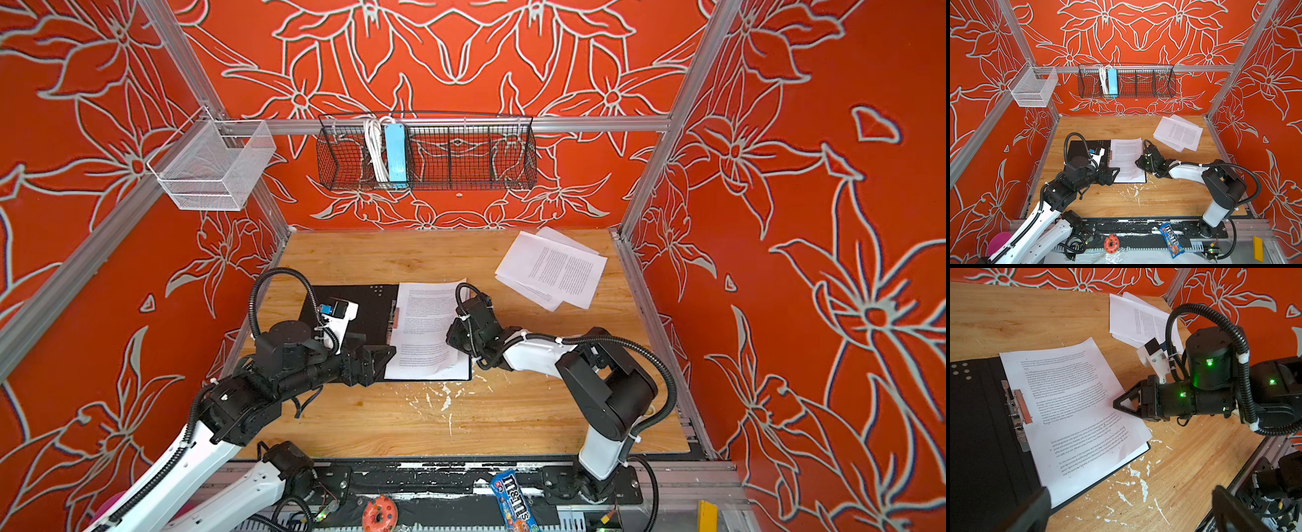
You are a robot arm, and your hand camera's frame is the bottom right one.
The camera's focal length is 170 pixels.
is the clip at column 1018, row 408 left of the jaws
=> Yes
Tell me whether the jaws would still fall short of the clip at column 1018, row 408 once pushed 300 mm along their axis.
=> No
